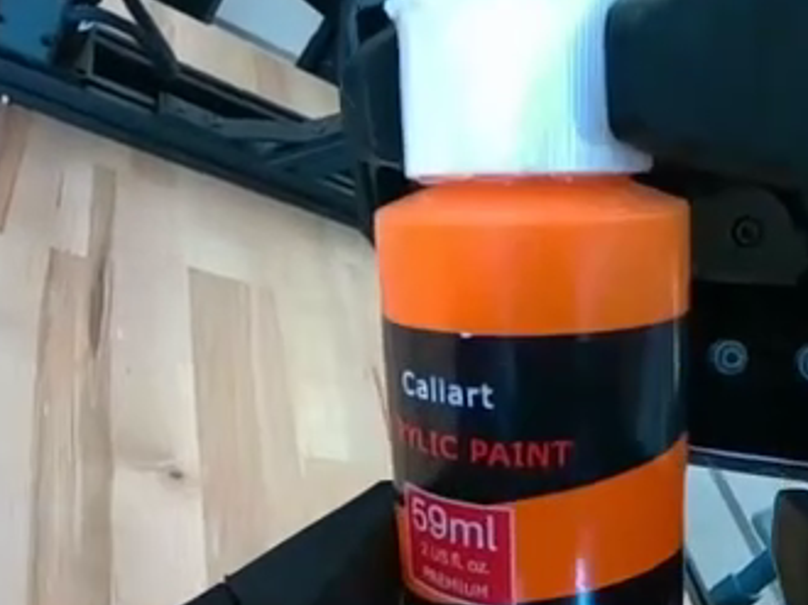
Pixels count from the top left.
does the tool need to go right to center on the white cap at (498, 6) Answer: No
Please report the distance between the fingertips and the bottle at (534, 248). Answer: 0.047 m
